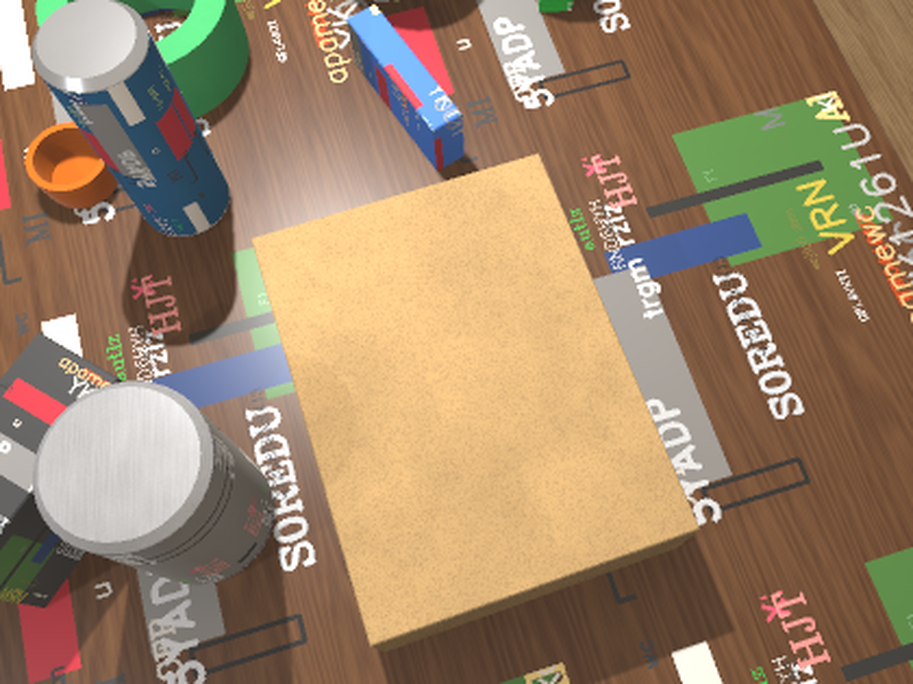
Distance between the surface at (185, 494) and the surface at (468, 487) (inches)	5
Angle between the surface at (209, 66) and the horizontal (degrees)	90
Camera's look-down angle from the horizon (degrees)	67
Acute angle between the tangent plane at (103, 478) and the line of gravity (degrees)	90
